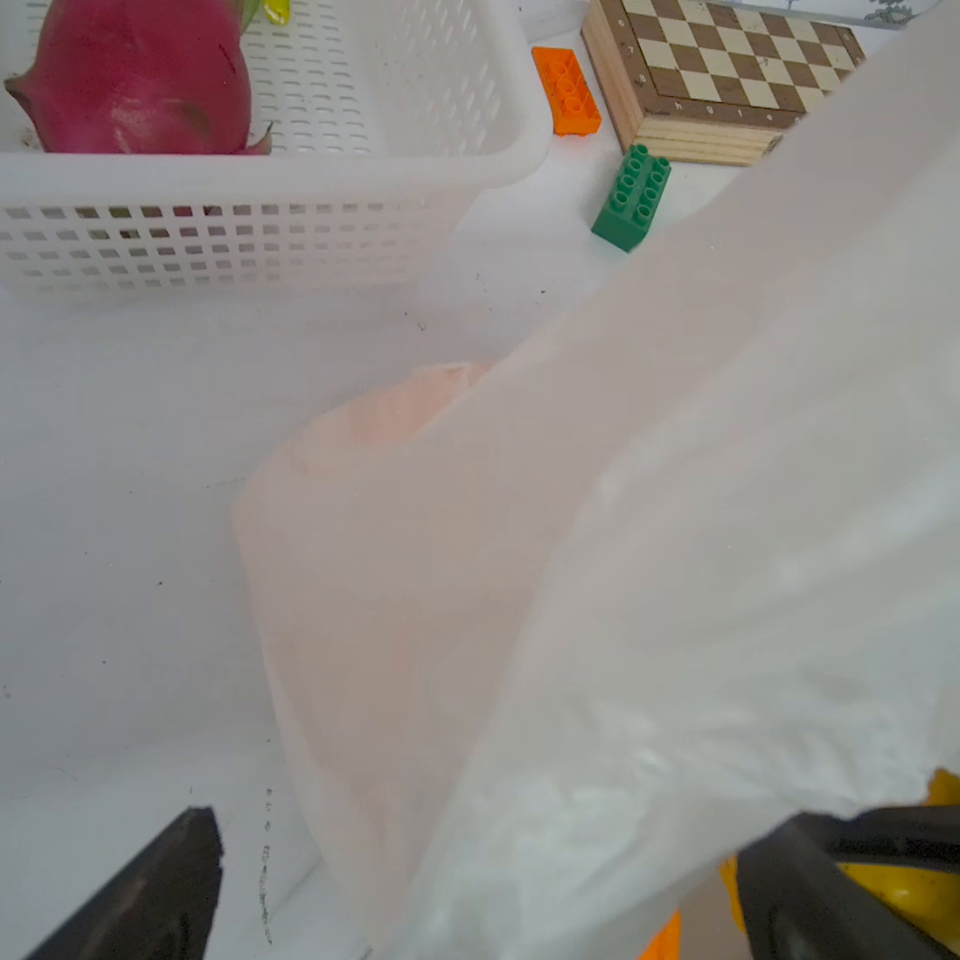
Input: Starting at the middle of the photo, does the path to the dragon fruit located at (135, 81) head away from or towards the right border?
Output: Away from.
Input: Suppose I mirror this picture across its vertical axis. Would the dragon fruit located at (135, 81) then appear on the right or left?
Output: Right.
